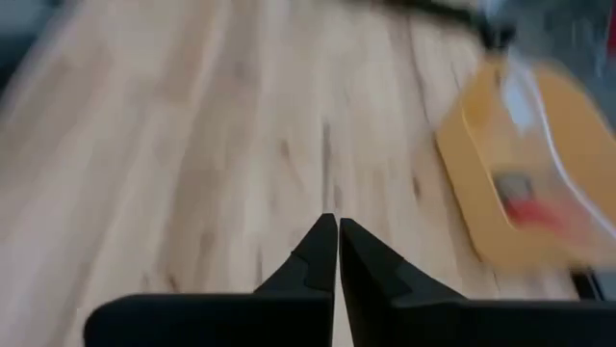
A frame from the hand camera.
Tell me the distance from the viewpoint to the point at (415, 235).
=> approx. 39.3 cm
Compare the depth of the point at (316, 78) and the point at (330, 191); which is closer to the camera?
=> the point at (330, 191)
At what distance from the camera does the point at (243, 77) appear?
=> approx. 44.6 cm
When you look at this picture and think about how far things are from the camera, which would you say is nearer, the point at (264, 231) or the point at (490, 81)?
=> the point at (264, 231)
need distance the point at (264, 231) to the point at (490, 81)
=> approx. 34.3 cm
